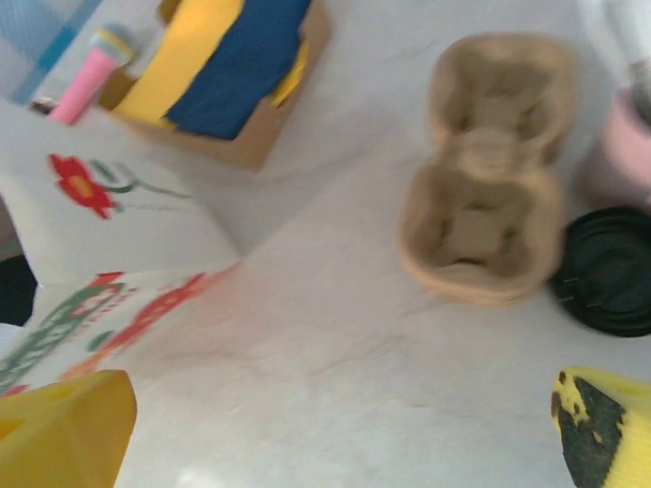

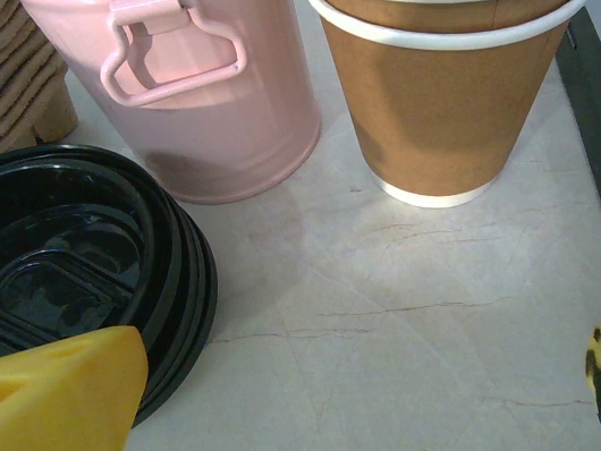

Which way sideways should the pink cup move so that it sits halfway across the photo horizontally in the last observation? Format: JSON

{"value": "right"}

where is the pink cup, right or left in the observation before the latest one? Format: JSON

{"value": "right"}

